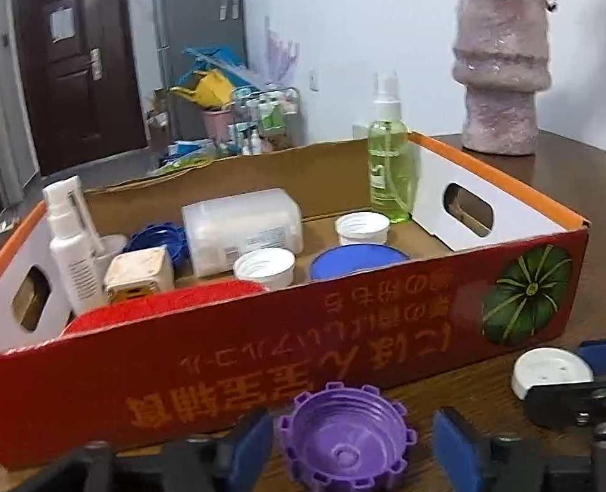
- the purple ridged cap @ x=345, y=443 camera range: 0.17 m
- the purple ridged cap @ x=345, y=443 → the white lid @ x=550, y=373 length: 0.10 m
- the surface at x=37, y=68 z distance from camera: 3.72 m
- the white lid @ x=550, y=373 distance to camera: 0.19 m
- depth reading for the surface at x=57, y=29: 3.65 m
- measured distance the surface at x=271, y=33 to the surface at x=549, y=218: 2.27 m
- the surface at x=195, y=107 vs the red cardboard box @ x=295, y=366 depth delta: 2.52 m
